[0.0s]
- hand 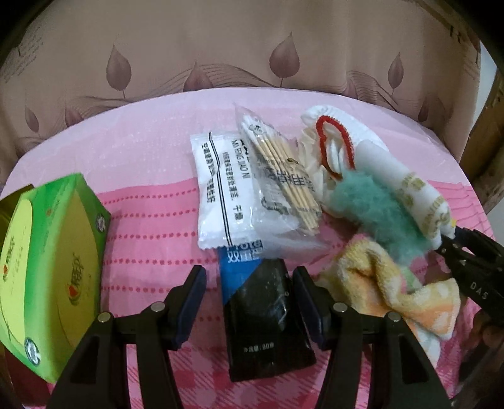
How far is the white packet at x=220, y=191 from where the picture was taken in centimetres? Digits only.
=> 11.6
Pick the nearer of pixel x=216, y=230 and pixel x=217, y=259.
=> pixel x=216, y=230
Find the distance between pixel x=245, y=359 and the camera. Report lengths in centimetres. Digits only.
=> 8.0
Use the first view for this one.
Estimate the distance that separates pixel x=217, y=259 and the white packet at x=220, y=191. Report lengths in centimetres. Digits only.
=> 4.5
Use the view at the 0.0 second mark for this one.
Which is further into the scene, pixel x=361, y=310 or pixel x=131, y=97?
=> pixel x=131, y=97
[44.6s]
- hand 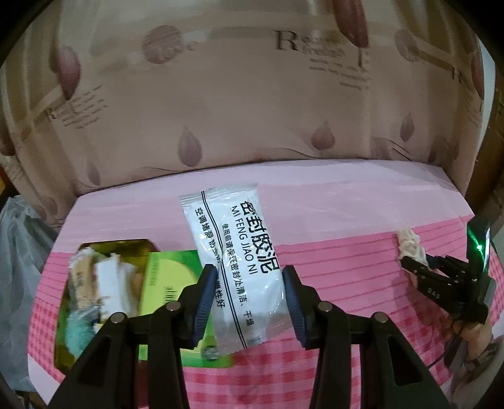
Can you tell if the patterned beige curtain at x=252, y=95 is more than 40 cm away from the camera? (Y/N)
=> N
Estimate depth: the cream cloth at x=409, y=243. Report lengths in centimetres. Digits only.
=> 23.0
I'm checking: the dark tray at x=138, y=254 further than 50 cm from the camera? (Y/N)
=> N
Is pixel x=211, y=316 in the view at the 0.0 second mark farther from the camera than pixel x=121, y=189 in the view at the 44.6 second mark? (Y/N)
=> N
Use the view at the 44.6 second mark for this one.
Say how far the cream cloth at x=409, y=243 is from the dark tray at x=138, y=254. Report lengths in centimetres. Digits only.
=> 43.9
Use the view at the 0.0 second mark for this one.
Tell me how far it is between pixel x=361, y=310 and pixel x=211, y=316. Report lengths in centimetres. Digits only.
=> 8.8
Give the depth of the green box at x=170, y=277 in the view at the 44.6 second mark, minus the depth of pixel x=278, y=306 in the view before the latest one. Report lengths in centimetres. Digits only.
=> 9.7
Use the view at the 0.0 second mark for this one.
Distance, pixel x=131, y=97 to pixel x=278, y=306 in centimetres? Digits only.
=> 38.2
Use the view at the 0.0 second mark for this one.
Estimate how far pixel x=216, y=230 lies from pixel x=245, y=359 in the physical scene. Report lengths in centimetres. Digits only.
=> 7.1
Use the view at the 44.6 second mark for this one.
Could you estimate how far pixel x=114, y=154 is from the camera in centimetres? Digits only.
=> 37.3
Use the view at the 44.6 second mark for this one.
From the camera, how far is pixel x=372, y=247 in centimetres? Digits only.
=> 26.0
